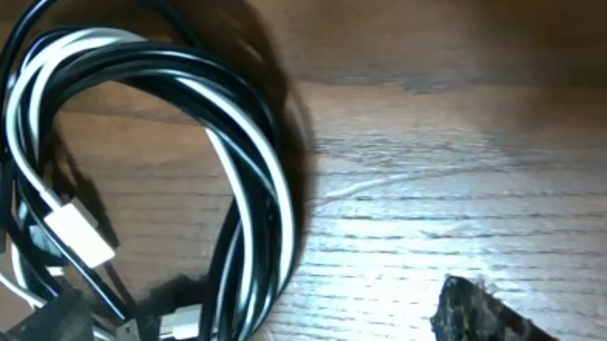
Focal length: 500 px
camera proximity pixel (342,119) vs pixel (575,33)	pixel (575,33)
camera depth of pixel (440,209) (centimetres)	13.8
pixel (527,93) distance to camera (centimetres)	12.2
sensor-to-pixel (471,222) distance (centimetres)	13.6
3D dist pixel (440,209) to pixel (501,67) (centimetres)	3.9
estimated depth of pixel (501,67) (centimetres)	12.2
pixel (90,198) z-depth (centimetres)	18.0
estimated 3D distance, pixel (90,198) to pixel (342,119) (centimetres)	10.2
